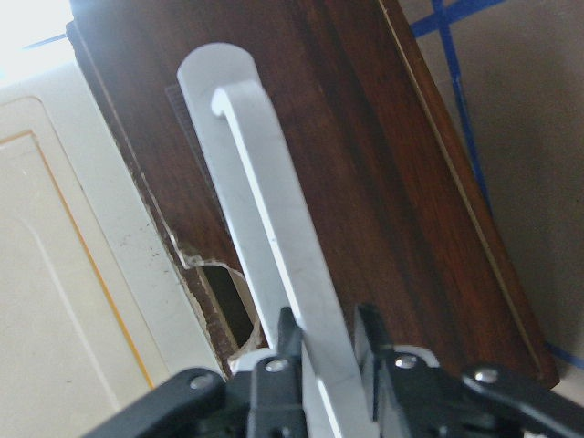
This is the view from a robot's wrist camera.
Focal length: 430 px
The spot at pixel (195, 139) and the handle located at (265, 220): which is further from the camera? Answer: the spot at pixel (195, 139)
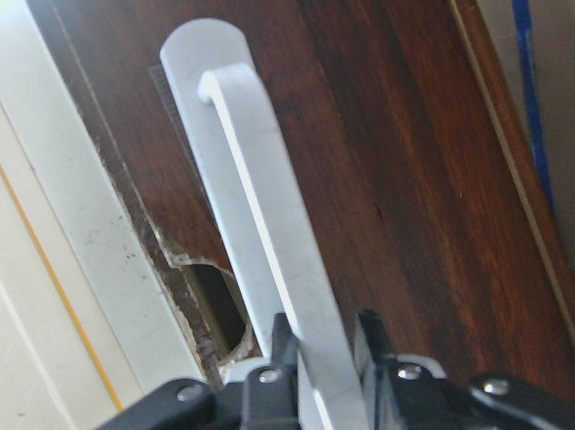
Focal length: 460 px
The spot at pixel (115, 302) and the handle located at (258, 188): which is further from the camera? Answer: the spot at pixel (115, 302)
